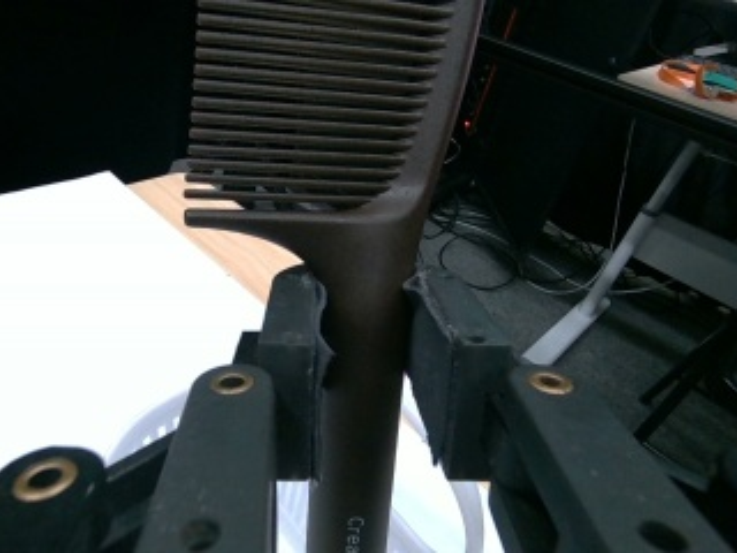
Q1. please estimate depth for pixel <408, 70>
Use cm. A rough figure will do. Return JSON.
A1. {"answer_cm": 8}

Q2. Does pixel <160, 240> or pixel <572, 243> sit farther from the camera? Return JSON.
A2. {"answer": "pixel <572, 243>"}

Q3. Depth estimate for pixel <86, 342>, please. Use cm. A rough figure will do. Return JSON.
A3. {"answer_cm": 31}

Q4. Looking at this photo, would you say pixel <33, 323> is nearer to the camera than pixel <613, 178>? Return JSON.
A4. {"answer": true}

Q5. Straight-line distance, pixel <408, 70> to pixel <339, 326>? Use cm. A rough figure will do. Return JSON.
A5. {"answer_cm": 4}

